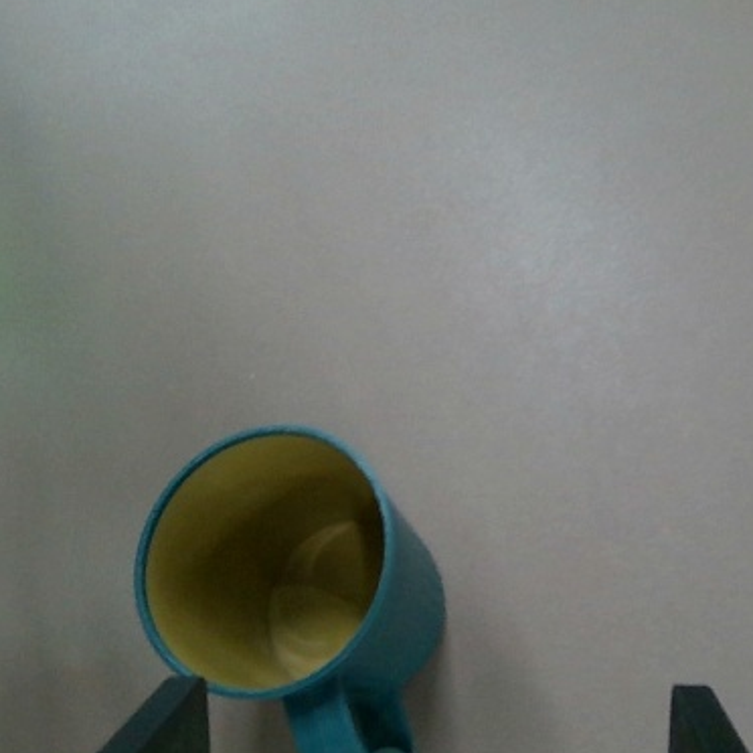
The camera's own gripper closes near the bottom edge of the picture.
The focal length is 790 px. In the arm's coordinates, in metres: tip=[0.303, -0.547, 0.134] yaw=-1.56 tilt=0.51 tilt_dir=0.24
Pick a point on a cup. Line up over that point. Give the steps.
Cup: pixel (290, 563)
Spot straight below the gripper: (514, 743)
Offset right in the image ~ -0.093 m
Offset up in the image ~ 0.072 m
Image right, in the arm's axes = (cos(yaw), sin(yaw)) = (cos(-1.56), sin(-1.56)) = (0.011, -1.000)
Image up, in the arm's axes = (-sin(yaw), cos(yaw)) = (1.000, 0.011)
Move = offset right * image right + offset up * image up = -0.093 * (0.011, -1.000) + 0.072 * (1.000, 0.011) = (0.071, 0.094) m
Goal = tip + move = (0.303, -0.547) + (0.071, 0.094) = (0.374, -0.453) m
Length of the move = sqrt(0.071**2 + 0.094**2) = 0.118 m
Lined up before moving (within 0.02 m)? 0.118 >= 0.02, so no
